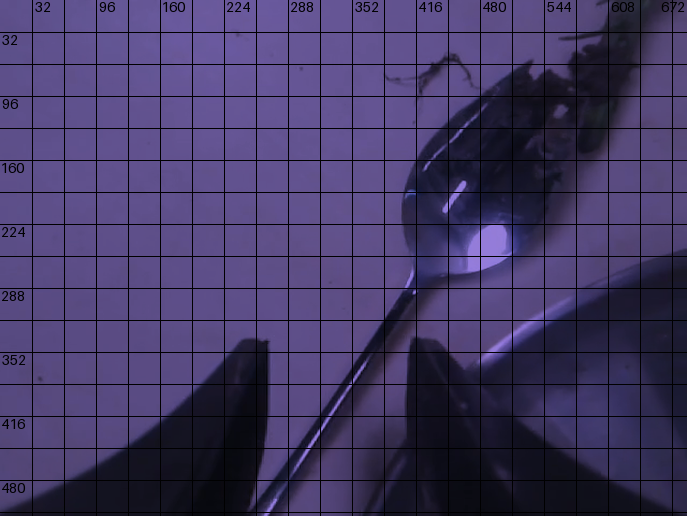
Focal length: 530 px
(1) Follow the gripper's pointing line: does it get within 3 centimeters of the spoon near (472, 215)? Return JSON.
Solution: {"result": false}
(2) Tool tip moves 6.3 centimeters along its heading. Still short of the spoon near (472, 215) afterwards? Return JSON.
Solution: {"result": false}
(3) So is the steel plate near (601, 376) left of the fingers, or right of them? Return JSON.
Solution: {"result": "right"}
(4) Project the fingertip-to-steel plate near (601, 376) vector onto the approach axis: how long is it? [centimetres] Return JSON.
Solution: {"result_cm": 2.5}
